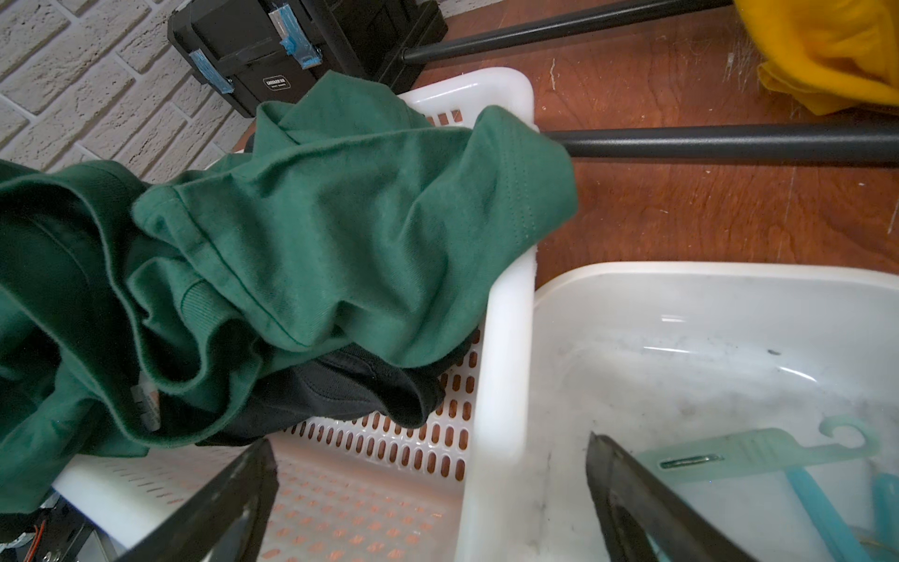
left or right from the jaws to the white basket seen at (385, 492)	left
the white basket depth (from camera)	0.188 m
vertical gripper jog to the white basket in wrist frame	down: 0.104 m
